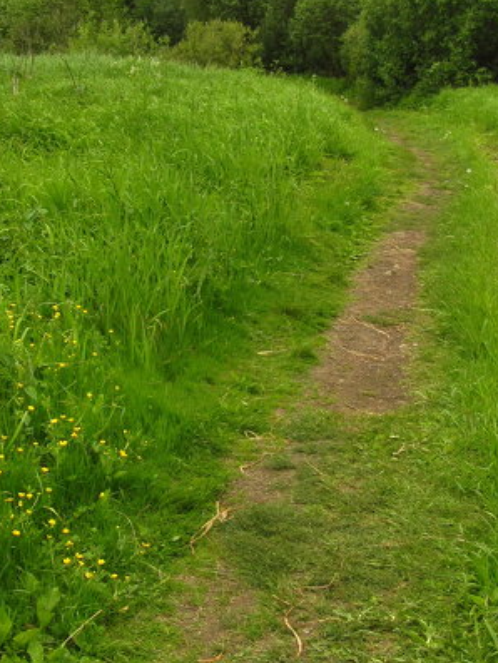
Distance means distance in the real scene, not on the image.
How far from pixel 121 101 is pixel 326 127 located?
317 centimetres

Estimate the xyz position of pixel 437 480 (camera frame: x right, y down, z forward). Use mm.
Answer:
(923, 732, 4190)

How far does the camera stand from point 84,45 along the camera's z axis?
27.5m

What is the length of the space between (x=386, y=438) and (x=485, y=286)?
2.30m

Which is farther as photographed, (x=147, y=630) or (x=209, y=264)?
(x=209, y=264)

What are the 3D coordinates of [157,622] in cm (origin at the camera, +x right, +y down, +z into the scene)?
(-36, 113, 323)

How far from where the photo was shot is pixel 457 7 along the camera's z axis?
24907 mm

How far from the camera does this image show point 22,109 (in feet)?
32.7

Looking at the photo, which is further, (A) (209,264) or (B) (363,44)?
(B) (363,44)

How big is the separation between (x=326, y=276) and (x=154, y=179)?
1774mm

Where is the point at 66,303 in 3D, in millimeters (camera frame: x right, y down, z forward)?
(-1135, -177, 4963)

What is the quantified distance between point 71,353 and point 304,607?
202 centimetres

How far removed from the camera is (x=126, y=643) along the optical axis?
308cm

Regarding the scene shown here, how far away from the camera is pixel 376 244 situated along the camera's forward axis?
28.1 ft

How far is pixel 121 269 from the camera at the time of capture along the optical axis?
218 inches

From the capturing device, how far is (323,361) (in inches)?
224

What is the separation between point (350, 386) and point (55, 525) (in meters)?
2.38

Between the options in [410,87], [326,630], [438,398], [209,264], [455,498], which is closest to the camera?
[326,630]

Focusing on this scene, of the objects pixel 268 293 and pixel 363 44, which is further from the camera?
pixel 363 44

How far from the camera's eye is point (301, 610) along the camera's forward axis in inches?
130

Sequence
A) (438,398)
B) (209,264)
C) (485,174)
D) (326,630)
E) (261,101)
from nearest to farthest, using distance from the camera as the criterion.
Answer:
(326,630) < (438,398) < (209,264) < (485,174) < (261,101)

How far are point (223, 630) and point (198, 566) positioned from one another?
415 mm

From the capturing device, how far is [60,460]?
3.83 metres
